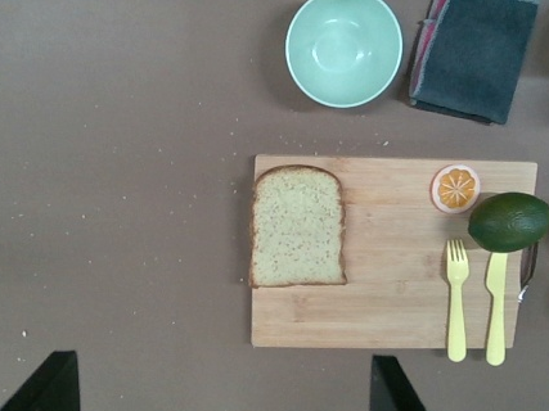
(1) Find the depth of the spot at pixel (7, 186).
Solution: The distance from the camera to the spot at pixel (7, 186) is 576 mm.
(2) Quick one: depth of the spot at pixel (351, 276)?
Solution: From where the picture was taken, the spot at pixel (351, 276) is about 604 mm away.
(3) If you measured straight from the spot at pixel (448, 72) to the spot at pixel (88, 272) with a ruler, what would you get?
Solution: The 3D distance between the spot at pixel (448, 72) and the spot at pixel (88, 272) comes to 481 mm.
